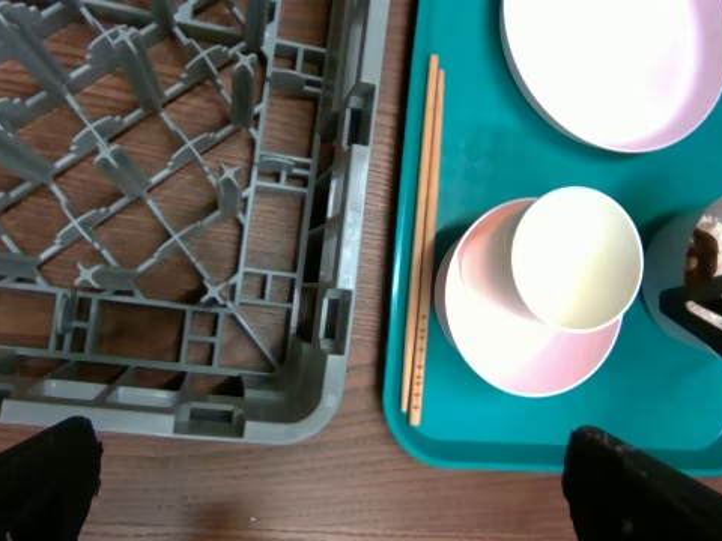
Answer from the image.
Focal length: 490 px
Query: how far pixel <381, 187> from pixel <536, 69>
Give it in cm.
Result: About 14.2 cm apart.
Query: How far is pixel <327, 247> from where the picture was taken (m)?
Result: It's 0.240 m away.
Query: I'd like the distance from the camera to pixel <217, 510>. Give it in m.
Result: I'd say 0.295 m.
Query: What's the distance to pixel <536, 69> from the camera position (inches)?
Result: 13.9 in from the camera.
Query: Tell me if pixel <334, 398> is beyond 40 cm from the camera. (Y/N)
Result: N.
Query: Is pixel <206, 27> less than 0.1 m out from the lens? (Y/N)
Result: N.
